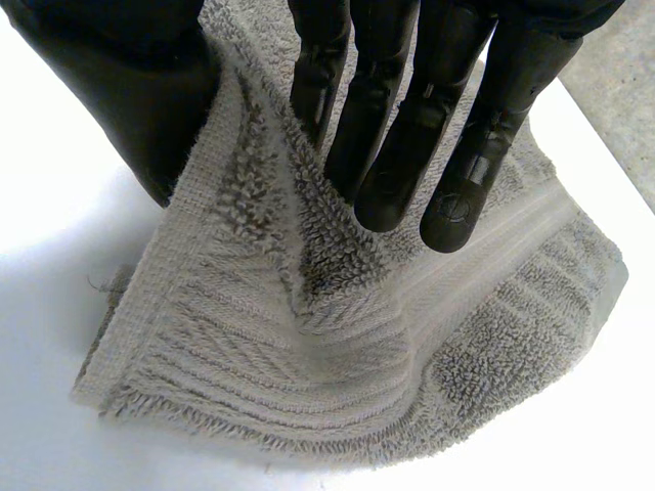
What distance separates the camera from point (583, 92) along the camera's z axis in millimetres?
560

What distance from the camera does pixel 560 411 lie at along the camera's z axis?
20.9cm

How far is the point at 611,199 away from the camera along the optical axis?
1.503 ft

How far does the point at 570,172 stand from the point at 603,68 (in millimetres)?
220

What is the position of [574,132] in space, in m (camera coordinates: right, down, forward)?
(0.318, -0.139, 0.507)

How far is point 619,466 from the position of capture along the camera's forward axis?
21.5 cm

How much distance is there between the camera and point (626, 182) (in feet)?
1.718

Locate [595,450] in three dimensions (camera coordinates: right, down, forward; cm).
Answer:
(14.3, 11.0, 21.0)

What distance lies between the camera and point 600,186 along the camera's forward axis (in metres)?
0.459

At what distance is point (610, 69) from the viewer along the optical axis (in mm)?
534

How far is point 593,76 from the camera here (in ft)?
1.801

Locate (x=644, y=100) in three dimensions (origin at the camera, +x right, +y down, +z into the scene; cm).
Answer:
(41.2, -18.2, 51.4)

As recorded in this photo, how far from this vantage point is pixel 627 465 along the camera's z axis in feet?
0.721
